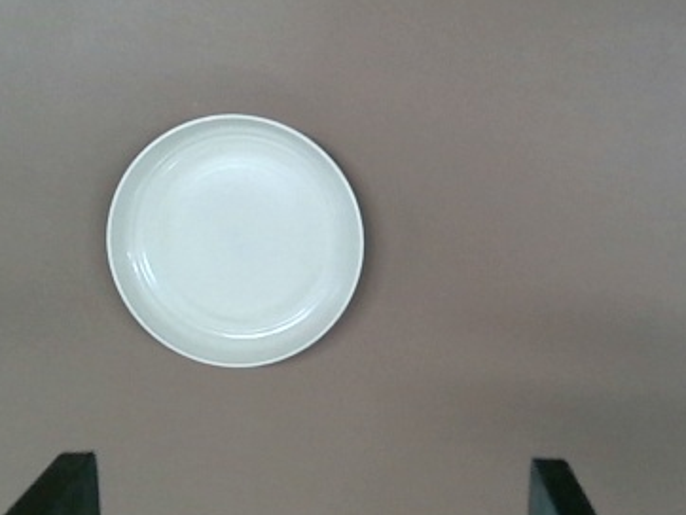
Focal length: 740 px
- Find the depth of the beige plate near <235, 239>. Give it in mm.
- Around 586 mm.
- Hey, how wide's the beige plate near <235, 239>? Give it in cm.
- 20.0 cm wide.
